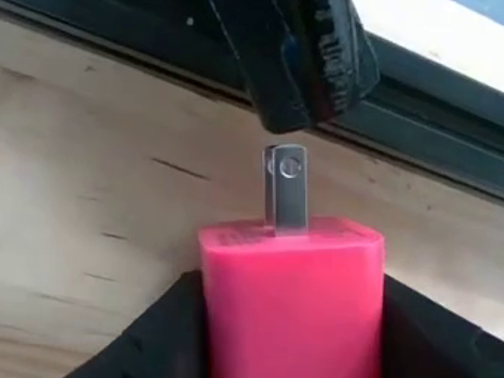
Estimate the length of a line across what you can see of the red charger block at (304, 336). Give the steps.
Real size: about 3.0 cm
Opposite edges: (209, 340), (380, 333)
Size in the image = sqrt((380 - 209)^2 + (340 - 333)^2) = 171 px
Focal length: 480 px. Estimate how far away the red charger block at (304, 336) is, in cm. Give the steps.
Distance = focal length * real size / size in the image = 480 * 3.0 / 171 = 8.4 cm
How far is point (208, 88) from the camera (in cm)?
10.0
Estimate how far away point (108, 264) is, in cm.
10.1
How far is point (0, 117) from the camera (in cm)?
9.3
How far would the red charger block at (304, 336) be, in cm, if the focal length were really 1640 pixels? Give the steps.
Distance = focal length * real size / size in the image = 1640 * 3.0 / 171 = 28.8 cm
